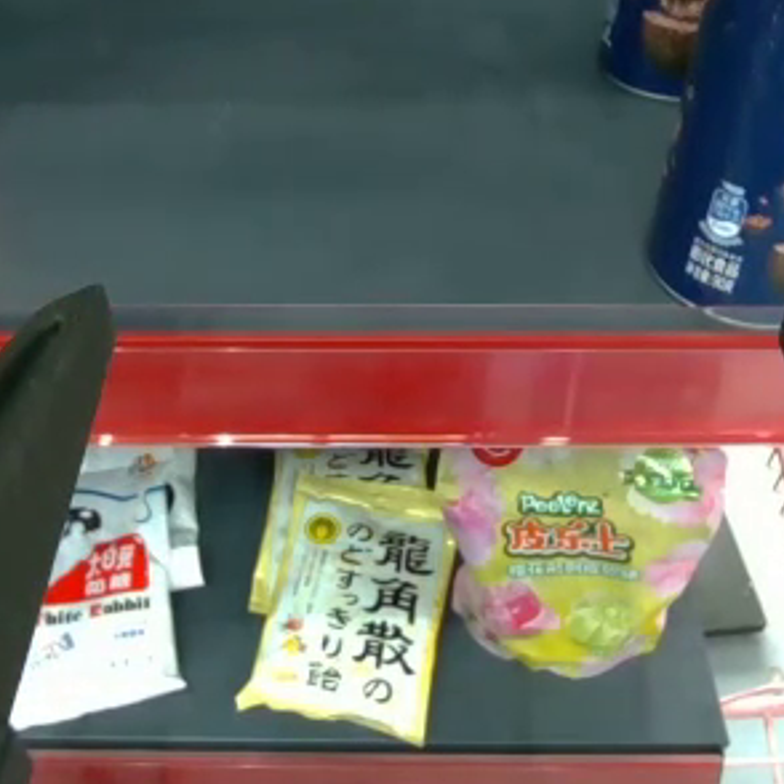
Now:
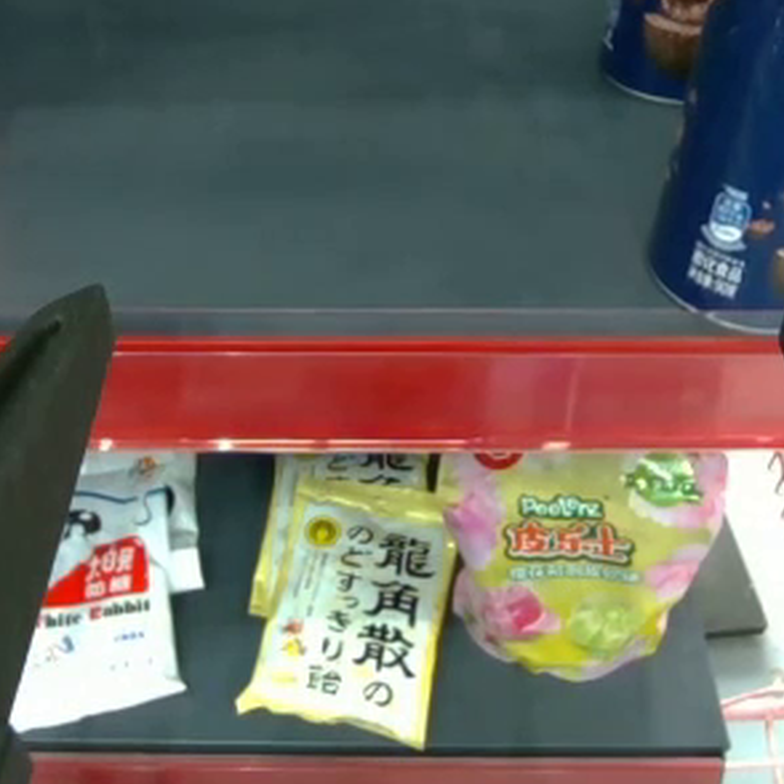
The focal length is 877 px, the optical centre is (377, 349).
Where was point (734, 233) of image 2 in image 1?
[732, 228]
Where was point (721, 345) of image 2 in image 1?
[720, 340]
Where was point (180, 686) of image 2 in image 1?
[180, 683]
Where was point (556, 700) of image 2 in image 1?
[555, 696]
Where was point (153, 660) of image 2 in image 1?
[153, 657]
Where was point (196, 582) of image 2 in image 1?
[195, 579]
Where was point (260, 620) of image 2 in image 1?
[259, 617]
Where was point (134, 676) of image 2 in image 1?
[134, 673]
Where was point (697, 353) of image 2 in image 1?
[696, 348]
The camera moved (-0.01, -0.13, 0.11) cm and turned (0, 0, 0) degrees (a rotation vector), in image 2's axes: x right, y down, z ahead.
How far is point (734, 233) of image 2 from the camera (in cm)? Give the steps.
Match in image 1: (732, 228)
Lens distortion: small
Without the rotation = (732, 228) rotated by (0, 0, 0) degrees = (732, 228)
Parallax in y = 228 − 233 = -5 px, too small to triangulate
Depth by eye ≈ 24.7 cm
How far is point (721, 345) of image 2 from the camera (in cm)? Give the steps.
Match in image 1: (720, 340)
Lens distortion: small
Without the rotation = (720, 340) rotated by (0, 0, 0) degrees = (720, 340)
Parallax in y = 340 − 345 = -5 px, too small to triangulate
Depth by eye ≈ 26.9 cm
